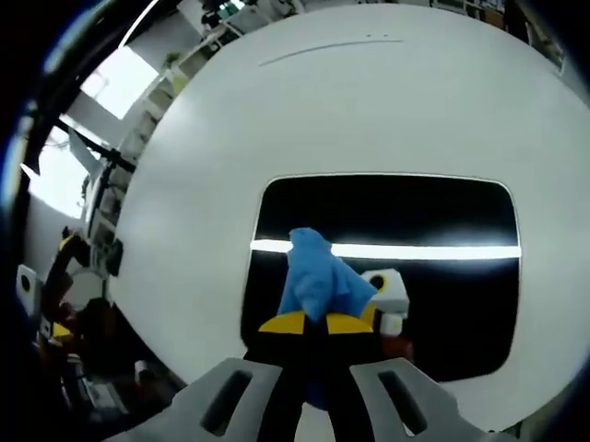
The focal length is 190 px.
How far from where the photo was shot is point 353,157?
16.1 centimetres

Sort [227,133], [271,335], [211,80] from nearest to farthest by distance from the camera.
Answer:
[271,335] → [227,133] → [211,80]

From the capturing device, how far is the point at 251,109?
24.7 cm

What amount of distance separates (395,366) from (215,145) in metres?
0.31

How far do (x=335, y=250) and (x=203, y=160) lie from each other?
23.4 cm

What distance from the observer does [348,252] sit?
0.14 m

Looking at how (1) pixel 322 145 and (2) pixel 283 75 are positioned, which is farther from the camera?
(2) pixel 283 75

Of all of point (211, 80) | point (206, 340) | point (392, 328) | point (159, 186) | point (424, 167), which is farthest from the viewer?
point (211, 80)

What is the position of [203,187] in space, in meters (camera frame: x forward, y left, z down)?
(0.226, 0.134, -0.049)

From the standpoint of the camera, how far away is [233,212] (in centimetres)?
19.1

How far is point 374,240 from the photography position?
0.432 feet

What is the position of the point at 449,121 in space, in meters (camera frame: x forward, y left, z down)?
(0.137, -0.146, -0.106)

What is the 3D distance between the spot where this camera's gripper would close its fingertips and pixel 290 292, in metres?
0.03

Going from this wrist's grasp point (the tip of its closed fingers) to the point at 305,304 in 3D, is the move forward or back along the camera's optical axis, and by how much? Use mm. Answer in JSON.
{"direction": "back", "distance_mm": 27}

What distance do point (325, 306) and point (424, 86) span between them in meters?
0.26

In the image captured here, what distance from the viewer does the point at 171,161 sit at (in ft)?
0.98

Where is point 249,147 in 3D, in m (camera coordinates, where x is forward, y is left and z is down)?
(0.215, 0.068, -0.093)

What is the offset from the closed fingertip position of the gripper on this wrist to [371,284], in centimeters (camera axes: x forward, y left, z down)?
(-0.5, -3.4, -1.4)

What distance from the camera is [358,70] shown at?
0.20 m

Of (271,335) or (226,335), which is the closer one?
(271,335)

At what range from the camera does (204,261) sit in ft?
0.62

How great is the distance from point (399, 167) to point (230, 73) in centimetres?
49.7

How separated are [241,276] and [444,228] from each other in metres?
0.17

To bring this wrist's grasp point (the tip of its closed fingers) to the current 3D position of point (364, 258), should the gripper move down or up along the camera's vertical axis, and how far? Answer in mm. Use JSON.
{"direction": "up", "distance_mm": 32}

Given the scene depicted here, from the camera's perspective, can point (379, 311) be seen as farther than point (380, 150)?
No

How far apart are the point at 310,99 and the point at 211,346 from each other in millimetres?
306

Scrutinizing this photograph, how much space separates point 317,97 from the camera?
204 millimetres
